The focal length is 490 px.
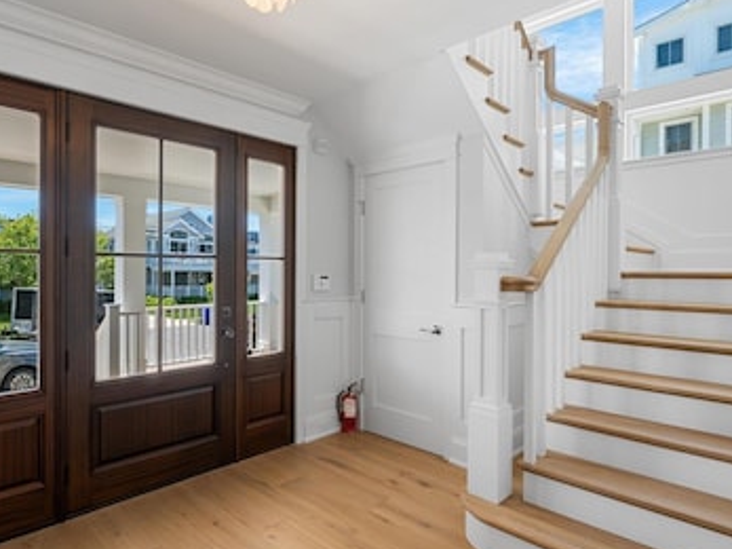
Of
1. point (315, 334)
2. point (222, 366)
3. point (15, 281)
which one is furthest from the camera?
point (315, 334)

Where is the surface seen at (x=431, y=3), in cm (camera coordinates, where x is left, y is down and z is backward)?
(-28, -127, -231)

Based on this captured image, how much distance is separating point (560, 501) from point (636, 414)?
555 millimetres

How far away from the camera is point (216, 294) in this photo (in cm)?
305

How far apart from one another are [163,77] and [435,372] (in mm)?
2562

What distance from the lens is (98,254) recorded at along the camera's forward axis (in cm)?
244

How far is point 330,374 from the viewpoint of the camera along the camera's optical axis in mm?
3770

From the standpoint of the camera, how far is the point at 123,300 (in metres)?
2.58

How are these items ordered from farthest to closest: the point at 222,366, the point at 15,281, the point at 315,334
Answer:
1. the point at 315,334
2. the point at 222,366
3. the point at 15,281

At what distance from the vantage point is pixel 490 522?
2181mm

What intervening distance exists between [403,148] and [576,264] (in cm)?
146

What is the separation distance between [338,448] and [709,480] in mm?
2115

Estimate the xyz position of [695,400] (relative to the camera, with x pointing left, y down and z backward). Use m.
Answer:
(-1.37, 0.53, -2.25)

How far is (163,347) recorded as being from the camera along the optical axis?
2.78m

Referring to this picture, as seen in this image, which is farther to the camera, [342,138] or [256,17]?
[342,138]

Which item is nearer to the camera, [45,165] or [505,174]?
[45,165]

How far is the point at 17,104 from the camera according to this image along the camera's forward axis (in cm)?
214

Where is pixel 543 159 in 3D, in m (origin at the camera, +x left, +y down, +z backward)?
(-1.25, -0.84, -3.73)

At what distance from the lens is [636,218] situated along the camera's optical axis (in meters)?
4.17

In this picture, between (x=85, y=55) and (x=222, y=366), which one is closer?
(x=85, y=55)

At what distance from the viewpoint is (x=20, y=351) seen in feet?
7.15

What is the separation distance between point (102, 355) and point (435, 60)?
8.25 feet

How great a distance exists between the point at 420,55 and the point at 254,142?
3.91ft
